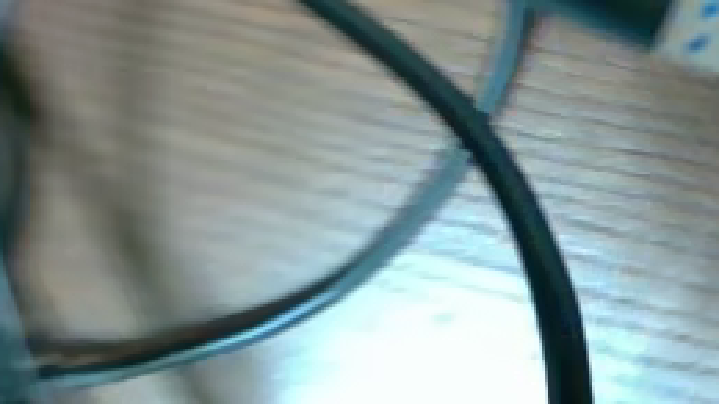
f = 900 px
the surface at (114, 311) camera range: 198 millimeters
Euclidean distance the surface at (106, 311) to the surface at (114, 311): 2 millimeters
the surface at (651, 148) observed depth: 154 millimeters
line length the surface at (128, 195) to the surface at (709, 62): 117 millimeters
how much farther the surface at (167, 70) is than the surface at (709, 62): 40 millimeters
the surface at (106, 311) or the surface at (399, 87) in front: The surface at (399, 87)
